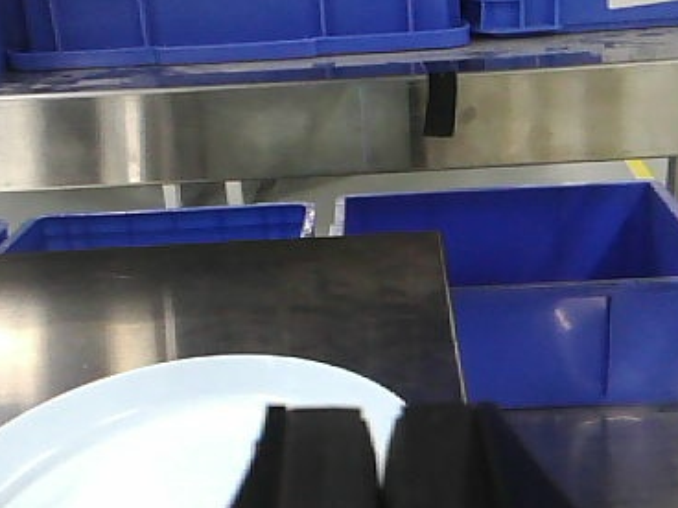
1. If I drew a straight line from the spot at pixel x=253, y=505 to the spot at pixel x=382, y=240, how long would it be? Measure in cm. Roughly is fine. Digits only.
47
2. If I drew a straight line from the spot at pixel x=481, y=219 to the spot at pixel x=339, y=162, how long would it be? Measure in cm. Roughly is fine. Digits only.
73
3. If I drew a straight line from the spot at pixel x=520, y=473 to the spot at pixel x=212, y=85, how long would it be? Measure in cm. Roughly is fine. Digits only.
47
